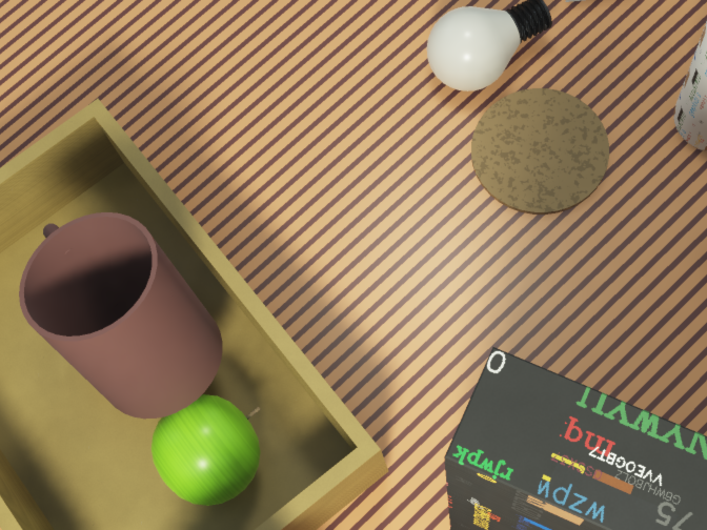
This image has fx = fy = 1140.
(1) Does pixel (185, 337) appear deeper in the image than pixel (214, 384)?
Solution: No.
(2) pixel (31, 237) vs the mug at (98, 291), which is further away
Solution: pixel (31, 237)
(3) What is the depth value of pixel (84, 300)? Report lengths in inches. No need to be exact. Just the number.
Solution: 27
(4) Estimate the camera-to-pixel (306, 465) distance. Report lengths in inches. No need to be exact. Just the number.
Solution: 29
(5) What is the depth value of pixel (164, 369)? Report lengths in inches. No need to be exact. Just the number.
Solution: 26
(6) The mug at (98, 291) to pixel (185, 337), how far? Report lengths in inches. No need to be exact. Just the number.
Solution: 3
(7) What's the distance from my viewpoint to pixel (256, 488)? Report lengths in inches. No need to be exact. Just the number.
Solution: 29
